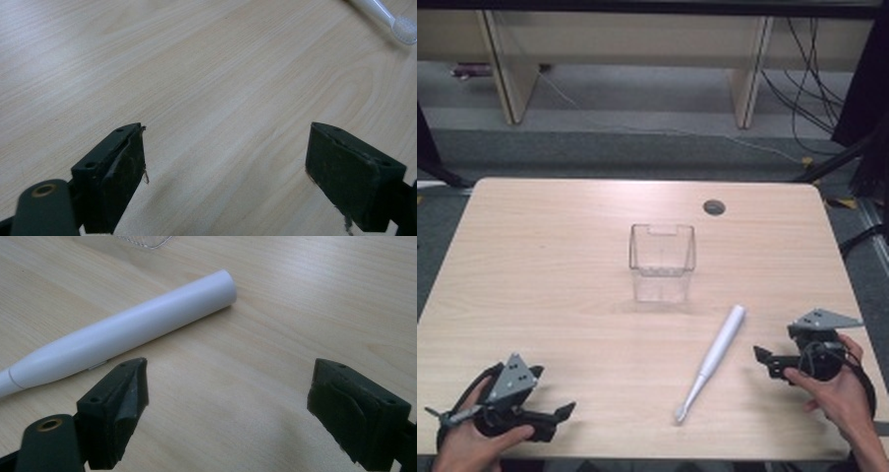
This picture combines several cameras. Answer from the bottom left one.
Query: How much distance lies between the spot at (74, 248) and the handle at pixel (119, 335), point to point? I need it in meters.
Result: 0.143 m
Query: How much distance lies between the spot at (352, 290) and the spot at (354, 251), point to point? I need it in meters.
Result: 0.050 m
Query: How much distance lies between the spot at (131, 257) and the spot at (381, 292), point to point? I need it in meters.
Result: 0.215 m
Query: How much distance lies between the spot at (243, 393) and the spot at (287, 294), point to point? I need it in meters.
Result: 0.091 m
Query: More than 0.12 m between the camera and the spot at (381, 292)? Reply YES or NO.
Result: YES
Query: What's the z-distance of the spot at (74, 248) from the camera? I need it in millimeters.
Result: 221 mm
